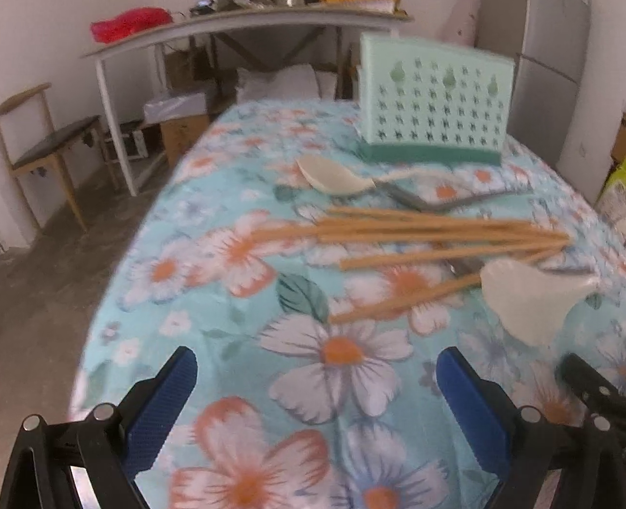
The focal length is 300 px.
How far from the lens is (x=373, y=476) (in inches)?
3.70

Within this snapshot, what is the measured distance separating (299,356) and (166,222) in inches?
6.26

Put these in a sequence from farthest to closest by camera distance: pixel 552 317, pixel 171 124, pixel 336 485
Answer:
pixel 171 124 > pixel 552 317 > pixel 336 485

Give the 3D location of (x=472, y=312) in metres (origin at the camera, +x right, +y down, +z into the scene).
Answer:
(0.090, 0.032, 0.148)

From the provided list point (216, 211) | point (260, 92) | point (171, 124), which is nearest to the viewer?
point (216, 211)

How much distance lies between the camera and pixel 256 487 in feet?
0.295

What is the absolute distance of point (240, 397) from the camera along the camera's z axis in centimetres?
11.3

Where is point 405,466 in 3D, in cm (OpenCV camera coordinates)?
(3.9, 8.7, 9.6)

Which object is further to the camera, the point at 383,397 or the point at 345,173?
the point at 345,173

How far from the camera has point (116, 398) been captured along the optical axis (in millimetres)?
108

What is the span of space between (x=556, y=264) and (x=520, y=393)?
0.135m

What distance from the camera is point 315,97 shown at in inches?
53.38

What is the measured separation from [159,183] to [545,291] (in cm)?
145.8

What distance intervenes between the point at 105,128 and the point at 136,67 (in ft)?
1.866

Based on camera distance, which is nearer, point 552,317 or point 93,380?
point 93,380

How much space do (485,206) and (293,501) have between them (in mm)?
262

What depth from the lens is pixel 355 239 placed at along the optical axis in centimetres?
18.8

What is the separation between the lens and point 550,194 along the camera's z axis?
11.17 inches

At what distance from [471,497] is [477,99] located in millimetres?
354

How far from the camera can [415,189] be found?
0.827 ft

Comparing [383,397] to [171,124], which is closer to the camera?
[383,397]

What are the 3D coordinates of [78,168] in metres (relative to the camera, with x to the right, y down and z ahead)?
(-1.343, -0.515, 1.255)

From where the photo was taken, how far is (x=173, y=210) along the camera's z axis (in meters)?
0.225
